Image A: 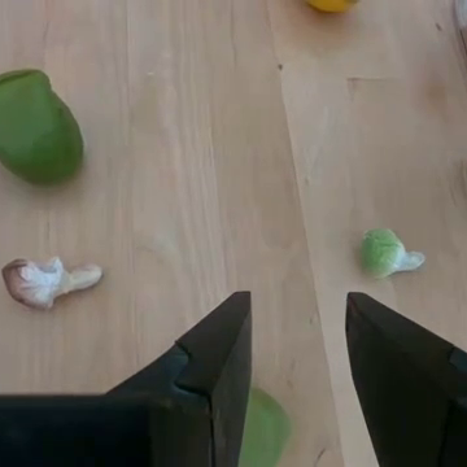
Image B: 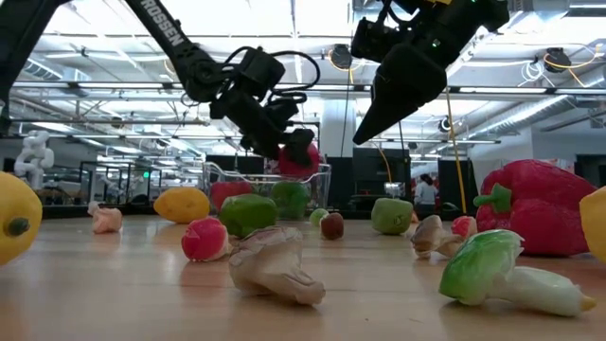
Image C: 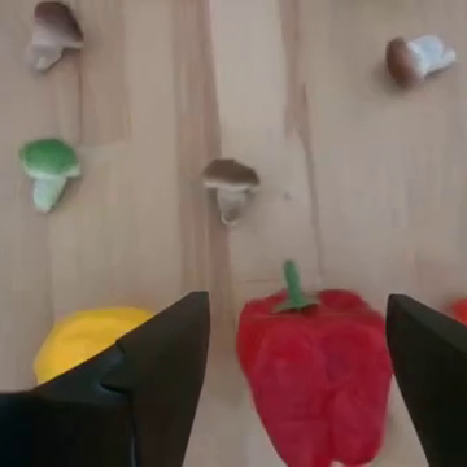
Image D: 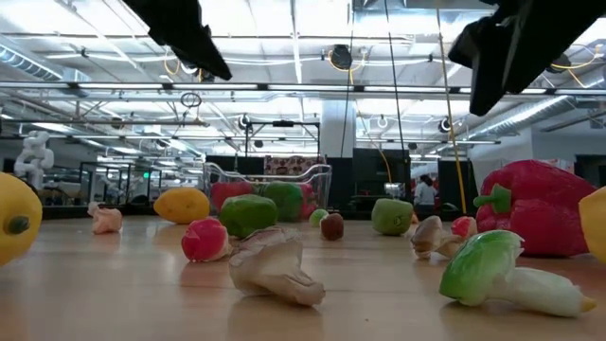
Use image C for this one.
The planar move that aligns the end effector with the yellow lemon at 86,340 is 8.6 centimeters left and 4.7 centimeters down.
